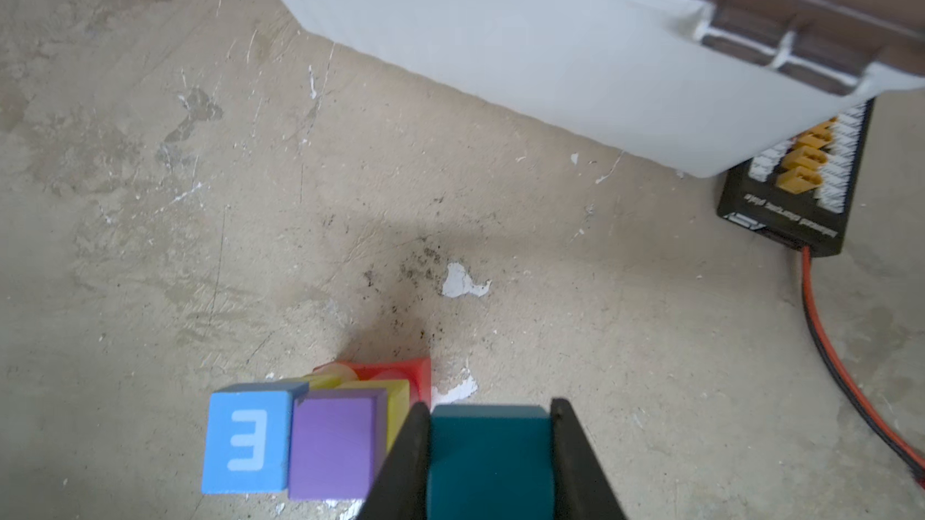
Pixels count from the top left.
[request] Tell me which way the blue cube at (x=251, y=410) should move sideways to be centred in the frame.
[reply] Right.
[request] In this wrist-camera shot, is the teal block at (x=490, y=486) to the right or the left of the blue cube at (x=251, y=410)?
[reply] Right.
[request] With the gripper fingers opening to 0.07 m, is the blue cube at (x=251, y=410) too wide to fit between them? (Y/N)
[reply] N.
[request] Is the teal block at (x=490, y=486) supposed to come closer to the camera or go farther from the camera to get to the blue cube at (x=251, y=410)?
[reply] Farther.
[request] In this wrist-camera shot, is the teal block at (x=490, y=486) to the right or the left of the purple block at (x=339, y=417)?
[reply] Right.
